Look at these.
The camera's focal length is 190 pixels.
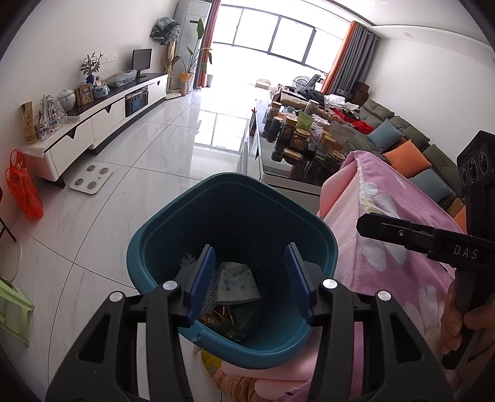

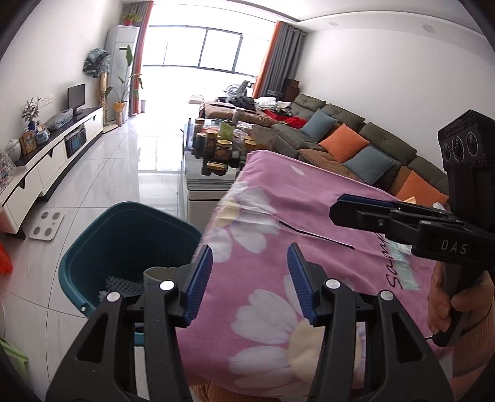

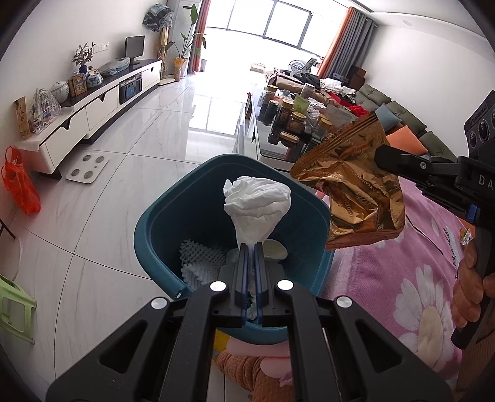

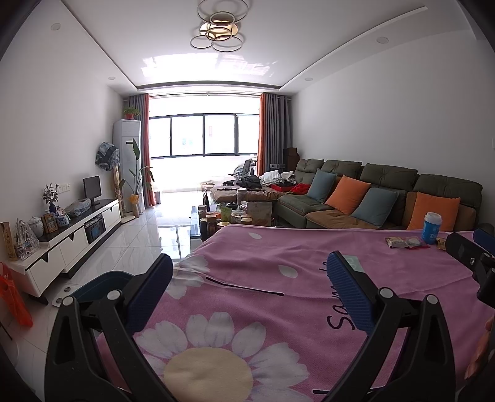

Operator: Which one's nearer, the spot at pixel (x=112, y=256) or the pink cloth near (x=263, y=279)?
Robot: It's the pink cloth near (x=263, y=279).
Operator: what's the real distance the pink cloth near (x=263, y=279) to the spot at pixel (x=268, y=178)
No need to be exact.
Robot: About 289 cm, straight-line.
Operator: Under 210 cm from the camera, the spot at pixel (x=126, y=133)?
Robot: no
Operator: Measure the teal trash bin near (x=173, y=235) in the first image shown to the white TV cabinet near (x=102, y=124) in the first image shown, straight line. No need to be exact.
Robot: About 153 cm apart.
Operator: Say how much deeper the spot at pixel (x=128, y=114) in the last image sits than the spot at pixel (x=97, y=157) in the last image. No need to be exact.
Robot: by 55 cm
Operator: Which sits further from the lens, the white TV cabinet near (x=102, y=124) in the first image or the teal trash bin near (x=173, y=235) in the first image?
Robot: The white TV cabinet is more distant.
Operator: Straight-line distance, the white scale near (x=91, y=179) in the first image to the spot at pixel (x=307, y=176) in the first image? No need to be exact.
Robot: About 131 cm.
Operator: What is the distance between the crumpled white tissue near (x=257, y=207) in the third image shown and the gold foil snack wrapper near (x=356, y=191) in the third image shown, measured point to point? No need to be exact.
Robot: Estimated: 7 cm.
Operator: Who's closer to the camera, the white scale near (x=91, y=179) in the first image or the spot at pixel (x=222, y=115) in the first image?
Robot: The white scale near (x=91, y=179) in the first image is closer.
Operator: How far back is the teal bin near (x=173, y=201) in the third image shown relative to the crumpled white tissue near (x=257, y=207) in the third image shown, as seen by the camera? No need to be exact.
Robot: 7 cm behind.
